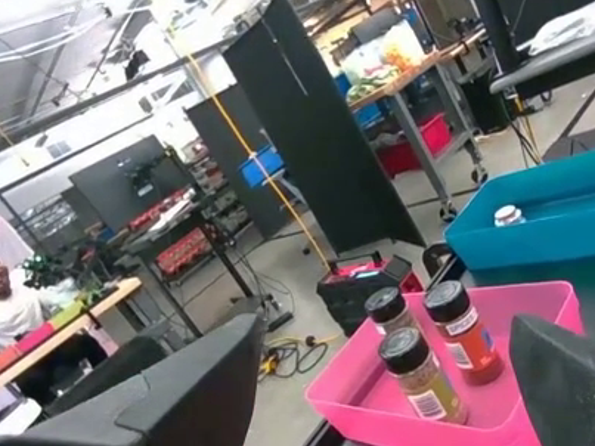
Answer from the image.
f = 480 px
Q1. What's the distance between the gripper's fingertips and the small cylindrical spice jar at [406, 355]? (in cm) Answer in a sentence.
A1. The gap from the gripper tips to the small cylindrical spice jar at [406, 355] is around 32.9cm.

